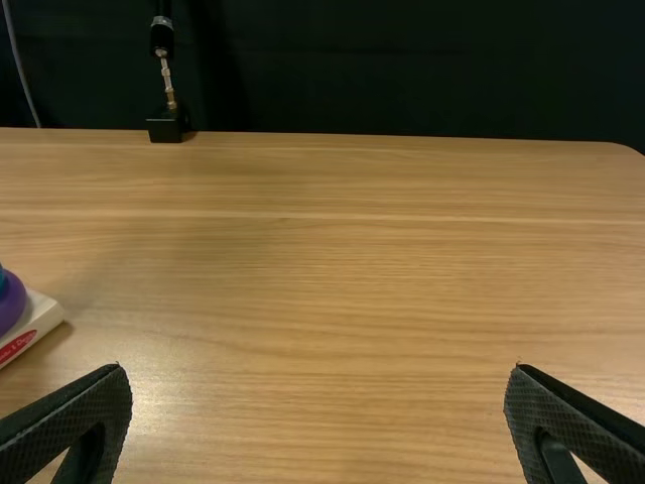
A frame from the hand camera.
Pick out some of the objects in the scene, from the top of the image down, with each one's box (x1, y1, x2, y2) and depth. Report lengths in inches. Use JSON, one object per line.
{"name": "black antenna stand", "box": [146, 0, 188, 143], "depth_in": 21.9}
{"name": "white toy with purple ring", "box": [0, 265, 63, 368], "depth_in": 10.6}

